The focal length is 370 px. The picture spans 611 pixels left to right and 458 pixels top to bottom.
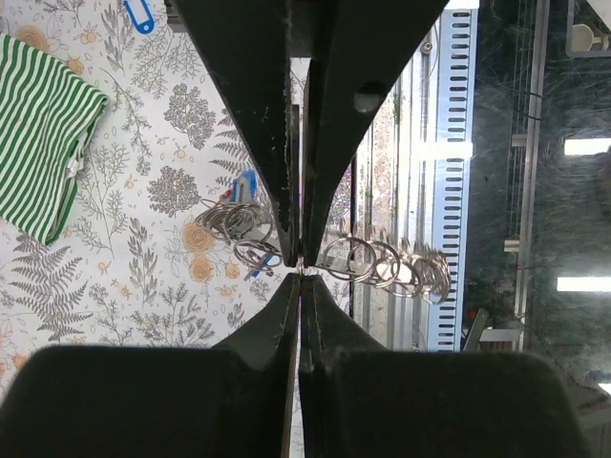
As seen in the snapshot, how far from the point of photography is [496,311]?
441mm

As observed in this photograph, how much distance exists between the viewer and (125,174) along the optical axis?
435 millimetres

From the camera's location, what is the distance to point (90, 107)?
1.305 feet

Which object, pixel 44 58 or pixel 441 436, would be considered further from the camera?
pixel 44 58

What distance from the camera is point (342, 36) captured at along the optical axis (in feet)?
0.234

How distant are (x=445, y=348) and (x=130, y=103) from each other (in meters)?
0.472

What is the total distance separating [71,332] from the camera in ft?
1.521

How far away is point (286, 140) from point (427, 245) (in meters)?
0.366

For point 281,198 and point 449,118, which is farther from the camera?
point 449,118

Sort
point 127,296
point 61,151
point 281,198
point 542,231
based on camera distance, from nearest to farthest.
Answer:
point 281,198
point 61,151
point 542,231
point 127,296

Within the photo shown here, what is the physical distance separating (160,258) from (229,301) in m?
0.098

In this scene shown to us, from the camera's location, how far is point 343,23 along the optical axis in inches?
2.70

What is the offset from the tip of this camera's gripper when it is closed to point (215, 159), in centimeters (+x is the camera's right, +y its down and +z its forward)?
(-10.3, -10.4, 28.0)

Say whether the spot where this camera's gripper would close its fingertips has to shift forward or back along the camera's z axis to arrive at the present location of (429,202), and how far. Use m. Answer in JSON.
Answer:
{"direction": "forward", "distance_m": 0.277}

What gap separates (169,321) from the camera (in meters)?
0.457

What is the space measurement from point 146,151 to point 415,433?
461 millimetres

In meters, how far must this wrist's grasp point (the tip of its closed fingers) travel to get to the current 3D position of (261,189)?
0.296

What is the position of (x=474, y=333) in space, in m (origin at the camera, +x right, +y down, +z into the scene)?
(0.201, 0.120, 0.445)

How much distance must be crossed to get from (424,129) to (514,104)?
10.2cm

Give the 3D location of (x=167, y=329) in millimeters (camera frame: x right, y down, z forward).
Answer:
(-174, 119, 459)

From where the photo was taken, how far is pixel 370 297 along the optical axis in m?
0.444

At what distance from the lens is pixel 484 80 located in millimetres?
407

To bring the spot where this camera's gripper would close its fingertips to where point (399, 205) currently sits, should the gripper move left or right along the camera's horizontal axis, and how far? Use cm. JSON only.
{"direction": "right", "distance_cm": 10.9}

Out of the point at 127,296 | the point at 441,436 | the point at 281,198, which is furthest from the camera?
the point at 127,296

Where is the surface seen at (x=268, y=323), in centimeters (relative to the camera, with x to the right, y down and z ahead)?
(-0.9, 2.2, 9.0)

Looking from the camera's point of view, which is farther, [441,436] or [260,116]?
[260,116]

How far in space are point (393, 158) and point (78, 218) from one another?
381 millimetres
